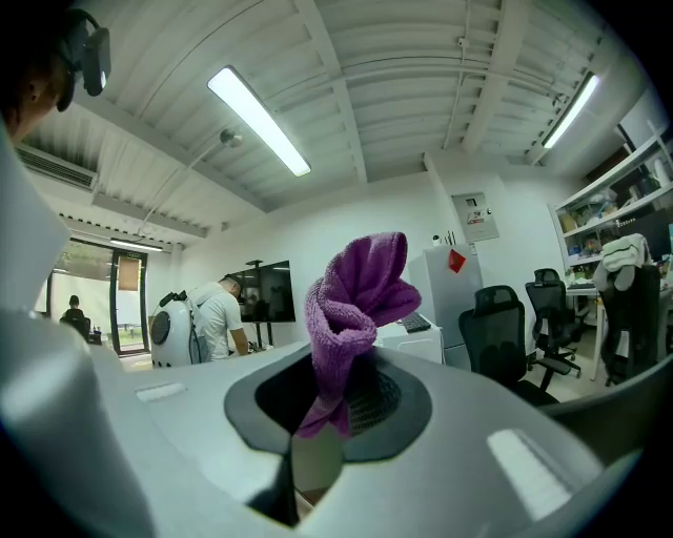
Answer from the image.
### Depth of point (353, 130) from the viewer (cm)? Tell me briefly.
119 cm or so.

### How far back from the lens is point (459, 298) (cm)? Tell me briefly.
Estimated at 105 cm.

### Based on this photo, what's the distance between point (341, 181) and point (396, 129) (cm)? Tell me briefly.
Close to 99 cm.

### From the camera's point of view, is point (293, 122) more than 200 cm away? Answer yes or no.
No.

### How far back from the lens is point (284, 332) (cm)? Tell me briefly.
It's roughly 201 cm from the lens.

